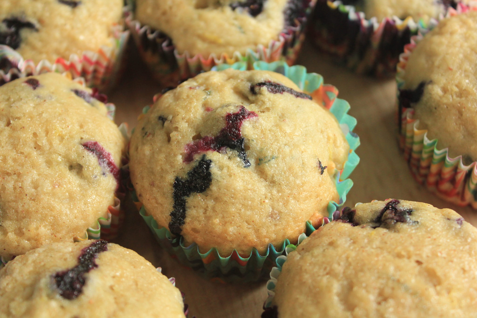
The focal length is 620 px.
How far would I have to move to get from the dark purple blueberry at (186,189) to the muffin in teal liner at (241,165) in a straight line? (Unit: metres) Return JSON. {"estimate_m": 0.017}
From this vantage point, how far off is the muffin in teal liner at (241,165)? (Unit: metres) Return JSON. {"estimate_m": 0.175}
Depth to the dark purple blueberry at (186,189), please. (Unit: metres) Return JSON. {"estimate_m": 0.176}
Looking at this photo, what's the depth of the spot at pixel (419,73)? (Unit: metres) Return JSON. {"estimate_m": 0.203}
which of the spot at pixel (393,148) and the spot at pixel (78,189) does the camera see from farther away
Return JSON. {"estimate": "spot at pixel (393,148)"}
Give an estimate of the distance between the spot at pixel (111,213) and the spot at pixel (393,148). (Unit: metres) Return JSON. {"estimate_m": 0.106}
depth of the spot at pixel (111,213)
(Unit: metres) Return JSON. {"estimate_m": 0.188}
